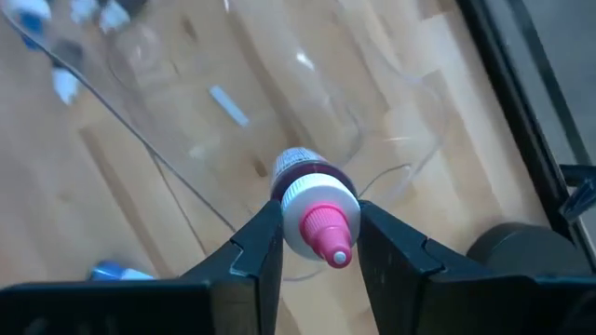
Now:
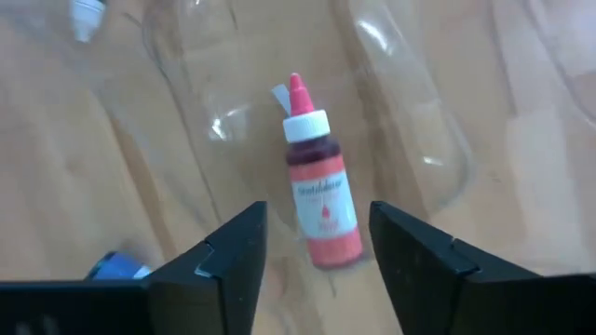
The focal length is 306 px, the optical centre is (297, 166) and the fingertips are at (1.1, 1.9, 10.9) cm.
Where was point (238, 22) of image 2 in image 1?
[179, 70]
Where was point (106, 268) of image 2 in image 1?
[100, 272]
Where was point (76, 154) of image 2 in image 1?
[68, 187]
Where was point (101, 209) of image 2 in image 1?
[91, 227]
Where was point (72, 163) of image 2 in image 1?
[65, 194]
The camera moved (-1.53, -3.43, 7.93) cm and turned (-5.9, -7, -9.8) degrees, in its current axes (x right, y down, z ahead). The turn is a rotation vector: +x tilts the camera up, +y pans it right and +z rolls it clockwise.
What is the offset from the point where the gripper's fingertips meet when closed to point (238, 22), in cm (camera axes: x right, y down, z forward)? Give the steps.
Match in image 1: (179, 70)
Lens distortion: small
Corrected for the turn = (179, 70) rotated by (5.9, 7, 9.8) degrees = (237, 22)
Disparity in x = 237 - 238 = -1 px, too small to triangulate
Depth by eye ~ 20.1 cm
Right of the camera = (x - centre x) * depth / focal length = (238 - 297) * 20.1 / 306 = -3.9 cm
Down from the camera = (y - centre y) * depth / focal length = (22 - 166) * 20.1 / 306 = -9.5 cm
From the fingertips = (right, down, depth) - fingertips = (-3.9, -9.5, 20.1) - (1.1, 1.9, 10.9) = (-5.0, -11.4, 9.2) cm
Between the fingers? no
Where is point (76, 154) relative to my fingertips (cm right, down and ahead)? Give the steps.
Match in image 1: (68, 187)
Lens distortion: small
Corrected for the turn = (68, 187) rotated by (5.9, 7, 9.8) degrees = (123, 122)
Disparity in x = 123 - 76 = 47 px
Pixels from centre = 123 - 297 = -174 px
Depth = (focal length * move right - pixels from centre * move ahead) / disparity = (306 * (-1.53) - (-174) * 7.93) / 47 = (-468.18 - (-1379.82)) / 47 = 911.64 / 47 = 19.4 cm
Right of the camera ~ -14.2 cm
Down from the camera ~ -0.8 cm
From the fingertips = (right, down, depth) - fingertips = (-14.2, -0.8, 19.4) - (1.1, 1.9, 10.9) = (-15.3, -2.7, 8.5) cm
Between the fingers? no
